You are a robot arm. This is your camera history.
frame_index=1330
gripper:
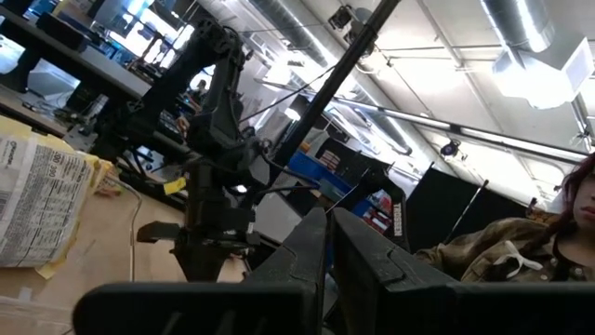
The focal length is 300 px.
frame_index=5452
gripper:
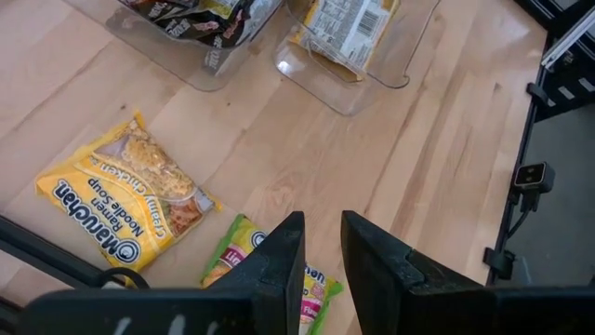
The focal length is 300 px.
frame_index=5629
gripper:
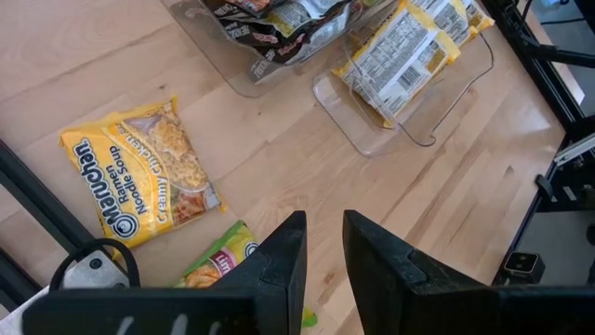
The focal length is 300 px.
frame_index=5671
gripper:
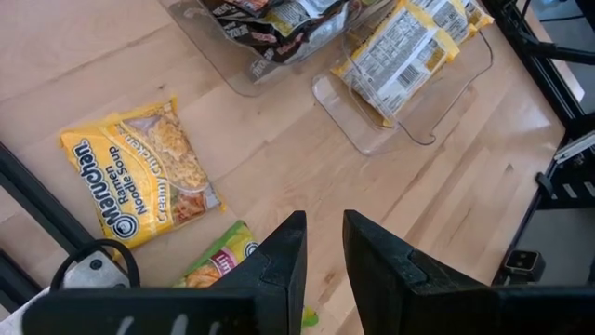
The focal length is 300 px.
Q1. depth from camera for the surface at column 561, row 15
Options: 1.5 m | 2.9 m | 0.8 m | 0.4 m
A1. 0.8 m

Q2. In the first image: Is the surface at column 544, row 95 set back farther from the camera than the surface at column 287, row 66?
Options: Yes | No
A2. No

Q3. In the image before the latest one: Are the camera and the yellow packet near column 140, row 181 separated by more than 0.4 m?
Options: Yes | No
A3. No

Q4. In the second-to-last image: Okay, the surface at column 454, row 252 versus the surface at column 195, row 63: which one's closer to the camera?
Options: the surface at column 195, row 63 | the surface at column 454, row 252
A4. the surface at column 195, row 63

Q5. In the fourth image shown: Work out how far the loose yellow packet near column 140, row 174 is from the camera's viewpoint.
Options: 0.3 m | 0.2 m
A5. 0.3 m

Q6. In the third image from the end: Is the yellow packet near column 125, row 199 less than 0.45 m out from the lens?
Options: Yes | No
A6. Yes

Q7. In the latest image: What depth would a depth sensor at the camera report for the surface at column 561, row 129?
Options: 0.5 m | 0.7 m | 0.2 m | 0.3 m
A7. 0.7 m

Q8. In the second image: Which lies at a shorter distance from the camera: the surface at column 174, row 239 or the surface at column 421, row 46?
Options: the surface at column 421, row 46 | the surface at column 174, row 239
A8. the surface at column 174, row 239

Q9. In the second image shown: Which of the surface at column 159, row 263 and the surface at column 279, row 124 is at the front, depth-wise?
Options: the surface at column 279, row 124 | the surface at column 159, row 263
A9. the surface at column 159, row 263

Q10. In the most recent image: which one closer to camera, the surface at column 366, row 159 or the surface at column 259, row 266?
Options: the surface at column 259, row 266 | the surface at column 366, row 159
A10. the surface at column 259, row 266

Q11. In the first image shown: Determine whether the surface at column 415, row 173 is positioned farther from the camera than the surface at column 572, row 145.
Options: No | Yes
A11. Yes

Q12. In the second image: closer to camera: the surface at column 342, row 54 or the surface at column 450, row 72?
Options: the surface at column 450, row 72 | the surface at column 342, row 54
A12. the surface at column 342, row 54

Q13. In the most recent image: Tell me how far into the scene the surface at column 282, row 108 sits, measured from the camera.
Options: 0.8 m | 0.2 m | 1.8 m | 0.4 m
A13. 0.4 m

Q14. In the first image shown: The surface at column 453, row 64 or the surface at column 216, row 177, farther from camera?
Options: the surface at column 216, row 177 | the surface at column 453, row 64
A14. the surface at column 453, row 64

